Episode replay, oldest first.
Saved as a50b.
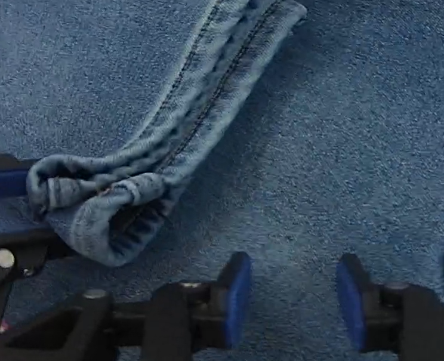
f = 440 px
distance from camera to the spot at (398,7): 19.3 centimeters
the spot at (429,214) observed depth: 15.9 centimeters
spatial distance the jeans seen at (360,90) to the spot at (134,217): 11.3 centimeters
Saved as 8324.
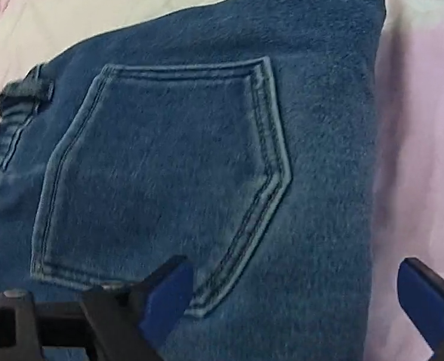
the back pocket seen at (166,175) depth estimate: 21.7 centimeters
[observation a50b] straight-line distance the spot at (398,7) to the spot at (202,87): 10.3 centimeters
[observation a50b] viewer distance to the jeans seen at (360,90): 19.0 centimeters
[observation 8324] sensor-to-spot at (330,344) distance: 16.4 centimeters
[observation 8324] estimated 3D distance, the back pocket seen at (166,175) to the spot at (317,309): 9.6 centimeters
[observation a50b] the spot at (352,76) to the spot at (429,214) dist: 7.4 centimeters
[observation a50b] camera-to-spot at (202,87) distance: 18.6 centimeters
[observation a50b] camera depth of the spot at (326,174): 18.1 centimeters
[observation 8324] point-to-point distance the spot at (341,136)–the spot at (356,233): 4.3 centimeters
